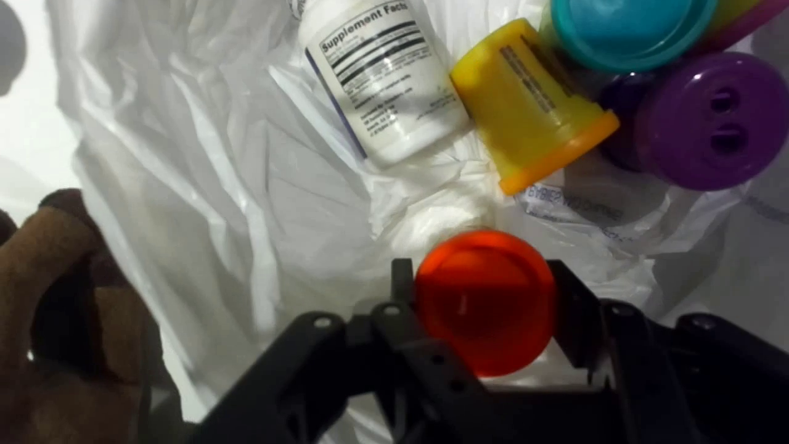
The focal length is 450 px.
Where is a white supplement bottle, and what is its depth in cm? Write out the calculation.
Pixel: (368, 48)
Endpoints: (329, 94), (428, 40)
Apparent span = √((428 − 329)² + (94 − 40)²) = 113 px
Actual span ≈ 4.2 cm
Distance = focal length × actual span ÷ apparent span = 450 × 4.2 ÷ 113 = 16.7 cm
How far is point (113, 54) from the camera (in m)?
0.127
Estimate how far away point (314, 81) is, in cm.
19.9
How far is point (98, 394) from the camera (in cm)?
21.6
